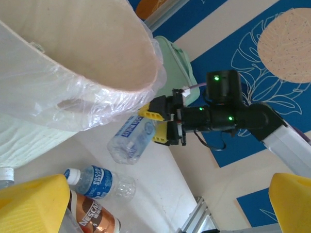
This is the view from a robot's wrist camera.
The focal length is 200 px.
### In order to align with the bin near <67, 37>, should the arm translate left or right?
Left.

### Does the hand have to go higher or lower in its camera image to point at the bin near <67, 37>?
Up.

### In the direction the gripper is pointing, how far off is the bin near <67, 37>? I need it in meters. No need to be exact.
Approx. 0.33m.

